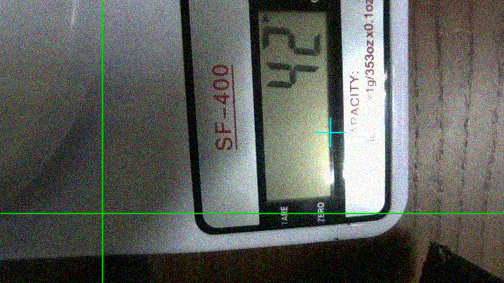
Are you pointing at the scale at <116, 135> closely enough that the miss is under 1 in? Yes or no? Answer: no
